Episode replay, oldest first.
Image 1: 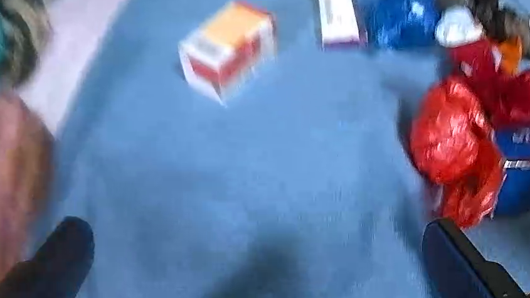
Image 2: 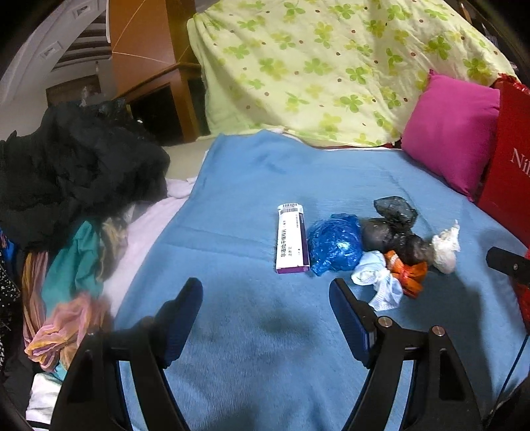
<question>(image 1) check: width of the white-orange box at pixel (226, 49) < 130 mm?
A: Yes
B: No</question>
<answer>A: Yes</answer>
